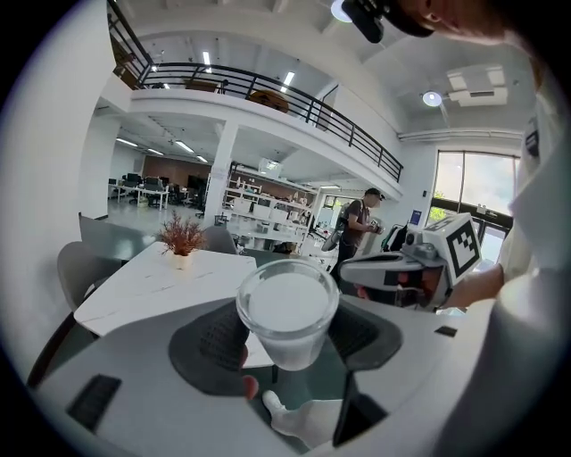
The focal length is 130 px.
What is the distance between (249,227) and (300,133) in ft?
7.410

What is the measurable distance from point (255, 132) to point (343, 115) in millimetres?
2262

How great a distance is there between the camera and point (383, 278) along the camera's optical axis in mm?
136

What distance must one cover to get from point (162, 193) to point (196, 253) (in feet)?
18.692

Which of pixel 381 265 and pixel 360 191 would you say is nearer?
pixel 381 265

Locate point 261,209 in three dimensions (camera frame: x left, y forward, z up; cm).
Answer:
(48.8, 268.6, 40.1)

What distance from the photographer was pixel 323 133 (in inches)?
93.63

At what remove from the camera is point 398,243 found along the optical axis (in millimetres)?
3253

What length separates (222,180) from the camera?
2181 millimetres

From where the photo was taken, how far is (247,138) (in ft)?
10.160

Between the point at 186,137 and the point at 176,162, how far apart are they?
2.176 m

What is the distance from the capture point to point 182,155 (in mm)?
4721

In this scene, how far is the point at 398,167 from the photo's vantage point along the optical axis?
3704 mm

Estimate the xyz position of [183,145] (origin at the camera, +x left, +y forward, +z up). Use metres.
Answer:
(3.109, 3.110, 2.553)

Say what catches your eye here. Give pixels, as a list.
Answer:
- clear cup [287,313]

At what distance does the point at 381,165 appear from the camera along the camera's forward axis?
11.279 ft

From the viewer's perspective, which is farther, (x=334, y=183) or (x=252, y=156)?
(x=334, y=183)

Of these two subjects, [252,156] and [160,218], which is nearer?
[160,218]
